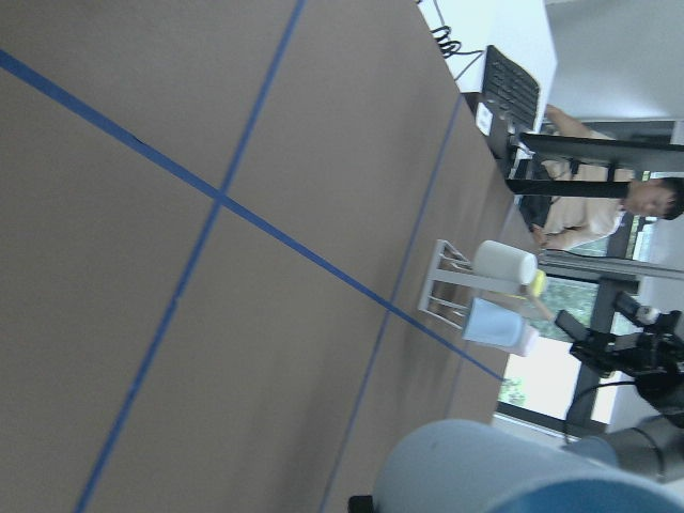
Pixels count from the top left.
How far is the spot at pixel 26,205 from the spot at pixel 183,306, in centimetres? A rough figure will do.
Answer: 16 cm
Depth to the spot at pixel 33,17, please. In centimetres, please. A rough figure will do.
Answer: 32 cm
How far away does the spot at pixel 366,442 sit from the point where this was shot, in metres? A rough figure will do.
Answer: 0.79 m
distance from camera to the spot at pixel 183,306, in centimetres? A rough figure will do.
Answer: 45 cm
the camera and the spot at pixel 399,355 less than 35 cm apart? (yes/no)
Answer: no
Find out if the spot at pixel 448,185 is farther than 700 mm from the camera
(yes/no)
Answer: yes
